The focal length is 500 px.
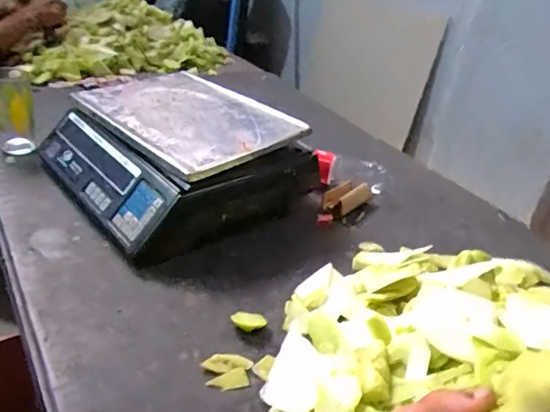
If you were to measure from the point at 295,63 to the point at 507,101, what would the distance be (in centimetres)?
135.9

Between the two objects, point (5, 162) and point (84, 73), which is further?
point (84, 73)

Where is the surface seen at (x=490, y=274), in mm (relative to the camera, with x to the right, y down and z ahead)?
(258, 82, 606)

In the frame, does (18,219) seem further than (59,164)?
No

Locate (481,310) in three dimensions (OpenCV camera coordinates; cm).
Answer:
(19.5, 9.8, 47.5)

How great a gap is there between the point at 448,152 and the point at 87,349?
145.5cm

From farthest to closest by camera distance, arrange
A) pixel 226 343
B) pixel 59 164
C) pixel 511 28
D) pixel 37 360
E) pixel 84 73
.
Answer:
1. pixel 511 28
2. pixel 84 73
3. pixel 59 164
4. pixel 226 343
5. pixel 37 360

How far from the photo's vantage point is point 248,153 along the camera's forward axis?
0.681m

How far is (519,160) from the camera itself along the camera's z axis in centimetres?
148.1

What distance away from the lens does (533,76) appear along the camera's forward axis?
144.9 cm

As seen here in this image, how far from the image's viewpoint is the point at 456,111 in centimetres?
168.9

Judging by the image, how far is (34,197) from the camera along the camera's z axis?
767mm

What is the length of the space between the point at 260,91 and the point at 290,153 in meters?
0.653

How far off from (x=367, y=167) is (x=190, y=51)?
0.789 meters

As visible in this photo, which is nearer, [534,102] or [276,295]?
[276,295]

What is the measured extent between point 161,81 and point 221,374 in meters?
0.564

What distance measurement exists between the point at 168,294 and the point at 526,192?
3.978ft

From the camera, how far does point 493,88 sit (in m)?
1.564

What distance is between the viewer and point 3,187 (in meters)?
0.796

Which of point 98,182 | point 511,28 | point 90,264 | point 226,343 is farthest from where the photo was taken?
point 511,28

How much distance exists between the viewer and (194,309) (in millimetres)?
602

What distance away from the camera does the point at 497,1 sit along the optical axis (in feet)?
4.988

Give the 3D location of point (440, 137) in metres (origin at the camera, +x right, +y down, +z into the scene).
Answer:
(0.568, -0.236, 1.736)
